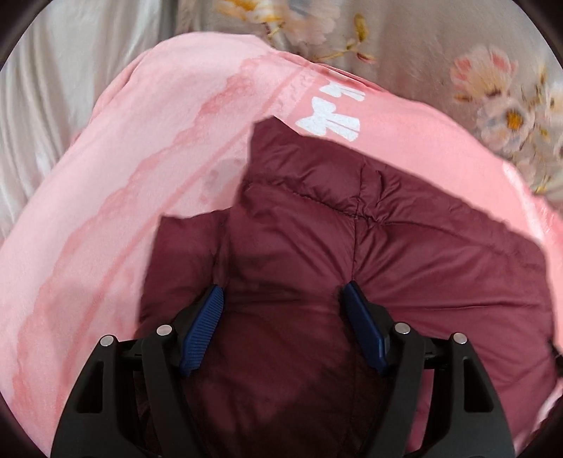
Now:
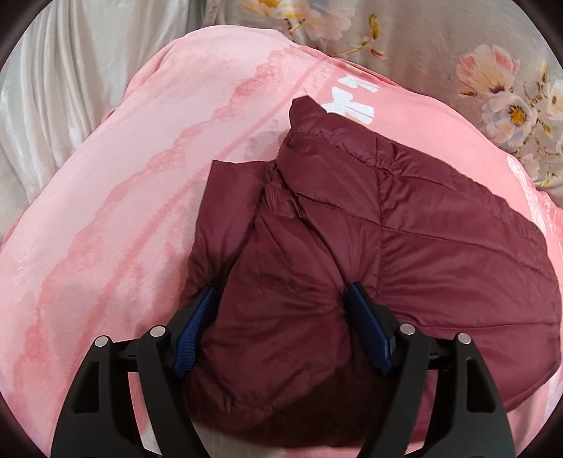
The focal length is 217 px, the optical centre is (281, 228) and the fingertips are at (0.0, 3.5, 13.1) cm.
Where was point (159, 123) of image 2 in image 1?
[118, 152]
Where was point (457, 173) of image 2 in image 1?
[456, 204]
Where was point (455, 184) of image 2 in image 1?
[453, 222]
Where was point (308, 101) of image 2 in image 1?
[270, 129]
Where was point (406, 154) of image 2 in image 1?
[396, 190]
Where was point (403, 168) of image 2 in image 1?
[391, 211]
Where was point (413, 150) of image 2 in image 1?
[405, 175]
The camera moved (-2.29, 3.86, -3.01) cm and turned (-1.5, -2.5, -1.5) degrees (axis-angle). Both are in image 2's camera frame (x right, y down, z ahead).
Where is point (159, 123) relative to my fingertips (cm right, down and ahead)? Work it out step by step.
Match in image 1: (118, 152)
Lens distortion: too large to triangulate
Depth ≈ 23.2 cm
Right of the camera ≈ -16.4 cm
Down from the camera ≈ -14.1 cm
Offset = (right, down, depth) − fingertips = (-16.4, -14.1, 23.2) − (0.0, 3.5, 13.1) = (-16.4, -17.6, 10.1) cm
Between the fingers? no
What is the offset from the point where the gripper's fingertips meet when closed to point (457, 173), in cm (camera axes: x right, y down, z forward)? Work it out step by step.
Match in image 1: (456, 204)
Lens distortion: too large to triangulate
Depth ≈ 16.1 cm
Right of the camera ≈ 17.9 cm
Down from the camera ≈ -5.6 cm
Offset = (right, down, depth) − fingertips = (17.9, -5.6, 16.1) − (0.0, 3.5, 13.1) = (17.9, -9.1, 3.0) cm
Between the fingers? no
